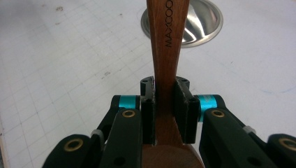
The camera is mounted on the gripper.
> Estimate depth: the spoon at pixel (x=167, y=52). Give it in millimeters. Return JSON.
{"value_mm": 81}
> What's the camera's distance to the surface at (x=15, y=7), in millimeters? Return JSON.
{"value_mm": 377}
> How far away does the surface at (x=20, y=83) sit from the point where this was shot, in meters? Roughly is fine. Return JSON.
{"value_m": 0.24}
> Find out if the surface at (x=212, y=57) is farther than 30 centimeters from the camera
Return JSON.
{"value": false}
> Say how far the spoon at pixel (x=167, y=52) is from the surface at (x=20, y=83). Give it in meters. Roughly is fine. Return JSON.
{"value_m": 0.27}
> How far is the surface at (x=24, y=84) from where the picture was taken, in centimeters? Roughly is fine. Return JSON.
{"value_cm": 24}
